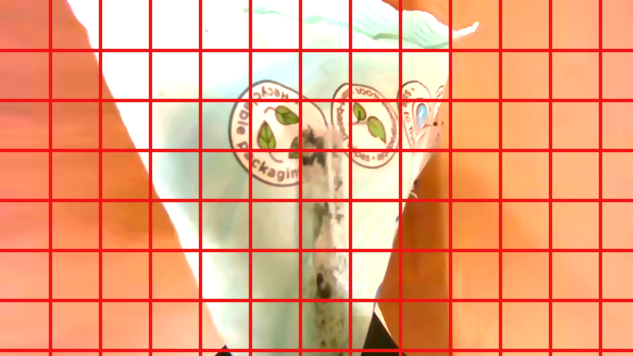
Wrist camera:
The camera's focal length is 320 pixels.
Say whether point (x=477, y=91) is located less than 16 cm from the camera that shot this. no
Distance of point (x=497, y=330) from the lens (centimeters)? 24.8
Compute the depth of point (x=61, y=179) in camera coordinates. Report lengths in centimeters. 11.3
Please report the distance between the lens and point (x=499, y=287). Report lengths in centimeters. 24.9
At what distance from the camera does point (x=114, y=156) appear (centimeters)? 12.2
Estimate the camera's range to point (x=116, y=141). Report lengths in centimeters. 12.2
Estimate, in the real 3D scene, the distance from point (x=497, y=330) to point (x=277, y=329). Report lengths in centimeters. 25.4
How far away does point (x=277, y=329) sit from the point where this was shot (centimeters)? 6.5
